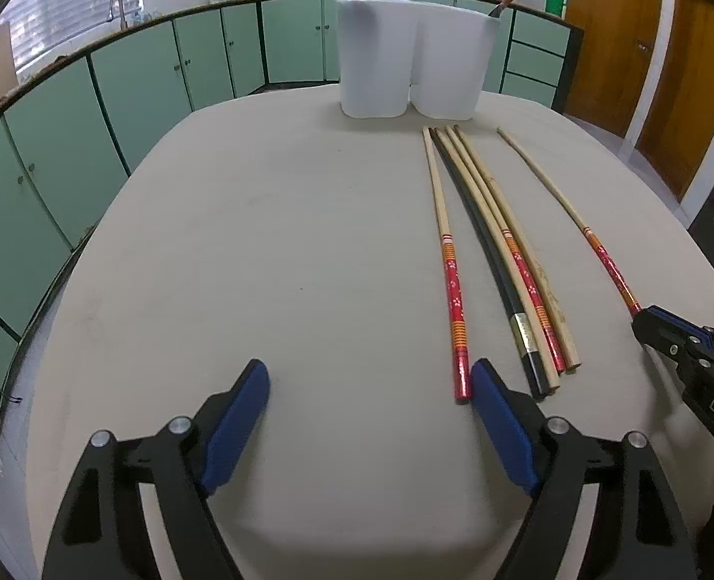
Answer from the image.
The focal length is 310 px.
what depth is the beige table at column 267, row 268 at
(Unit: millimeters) 156 millimeters
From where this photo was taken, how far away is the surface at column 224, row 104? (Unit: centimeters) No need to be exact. 34 centimeters
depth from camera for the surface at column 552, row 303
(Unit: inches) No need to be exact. 5 inches
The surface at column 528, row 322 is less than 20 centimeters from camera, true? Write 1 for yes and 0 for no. 1
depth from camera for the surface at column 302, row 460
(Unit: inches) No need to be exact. 4 inches
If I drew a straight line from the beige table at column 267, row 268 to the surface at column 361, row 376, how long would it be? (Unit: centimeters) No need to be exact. 8 centimeters
